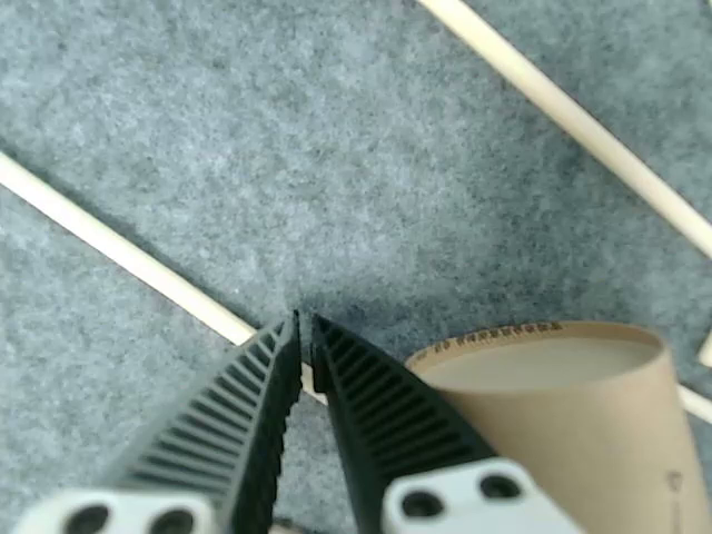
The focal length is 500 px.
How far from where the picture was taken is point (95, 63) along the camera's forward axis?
11.0cm

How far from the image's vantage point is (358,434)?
0.087 meters

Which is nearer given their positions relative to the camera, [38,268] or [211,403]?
[211,403]

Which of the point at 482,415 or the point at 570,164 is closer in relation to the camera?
the point at 482,415

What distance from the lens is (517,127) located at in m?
0.120

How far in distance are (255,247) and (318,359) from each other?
31mm

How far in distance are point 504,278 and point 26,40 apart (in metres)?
0.122

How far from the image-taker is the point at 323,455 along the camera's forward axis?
0.444 ft

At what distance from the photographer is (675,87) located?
12.1 centimetres

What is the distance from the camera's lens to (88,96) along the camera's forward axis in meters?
0.112

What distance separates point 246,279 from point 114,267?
0.101 feet

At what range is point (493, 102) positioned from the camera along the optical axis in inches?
4.65

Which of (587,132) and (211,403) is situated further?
(587,132)

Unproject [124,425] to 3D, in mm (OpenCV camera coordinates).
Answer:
(-59, 40, 129)

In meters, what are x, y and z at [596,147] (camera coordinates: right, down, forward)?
(0.058, -0.029, 0.121)

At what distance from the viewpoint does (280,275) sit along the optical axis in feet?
0.405

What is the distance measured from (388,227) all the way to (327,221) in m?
0.015
